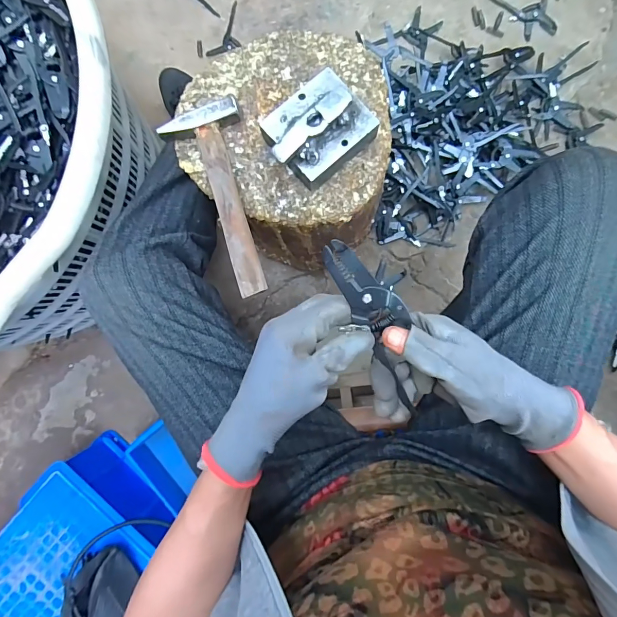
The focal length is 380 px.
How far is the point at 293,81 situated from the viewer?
0.415 meters

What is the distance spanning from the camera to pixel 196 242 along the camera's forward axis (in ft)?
1.602

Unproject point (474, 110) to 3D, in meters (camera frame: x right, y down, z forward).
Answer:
(0.300, -0.358, 0.665)

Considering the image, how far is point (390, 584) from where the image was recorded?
0.225 m

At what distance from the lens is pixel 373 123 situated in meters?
0.372

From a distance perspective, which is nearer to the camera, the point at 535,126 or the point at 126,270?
the point at 126,270

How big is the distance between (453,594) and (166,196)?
0.514m

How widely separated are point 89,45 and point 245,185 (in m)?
0.229

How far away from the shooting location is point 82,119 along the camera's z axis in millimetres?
404

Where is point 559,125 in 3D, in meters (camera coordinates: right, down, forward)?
(0.471, -0.343, 0.688)

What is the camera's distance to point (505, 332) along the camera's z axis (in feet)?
1.143

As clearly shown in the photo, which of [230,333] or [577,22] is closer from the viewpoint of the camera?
[230,333]

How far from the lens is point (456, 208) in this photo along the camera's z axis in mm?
678

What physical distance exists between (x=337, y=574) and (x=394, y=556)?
0.037m

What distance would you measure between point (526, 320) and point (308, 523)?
27.3cm

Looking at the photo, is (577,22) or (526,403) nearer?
(526,403)

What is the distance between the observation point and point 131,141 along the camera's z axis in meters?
0.554

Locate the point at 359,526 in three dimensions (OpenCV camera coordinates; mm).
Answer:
(42, 174, 303)

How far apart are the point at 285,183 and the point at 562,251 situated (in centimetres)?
27.4

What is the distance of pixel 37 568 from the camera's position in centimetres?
63.3

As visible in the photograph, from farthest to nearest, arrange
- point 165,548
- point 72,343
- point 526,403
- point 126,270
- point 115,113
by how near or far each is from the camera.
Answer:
point 72,343
point 115,113
point 126,270
point 165,548
point 526,403

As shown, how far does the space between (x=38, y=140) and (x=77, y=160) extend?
102 mm

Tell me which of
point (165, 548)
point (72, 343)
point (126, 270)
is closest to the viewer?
point (165, 548)
